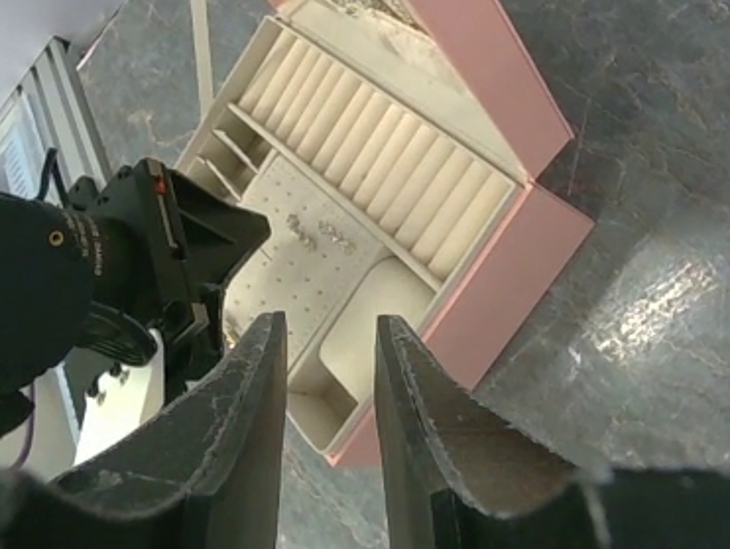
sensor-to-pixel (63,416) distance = 66.8 cm
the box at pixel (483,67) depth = 28.4 cm
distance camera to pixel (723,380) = 36.3 cm
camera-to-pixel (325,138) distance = 44.9 cm
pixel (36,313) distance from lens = 22.2 cm
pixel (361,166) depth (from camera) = 42.8 cm
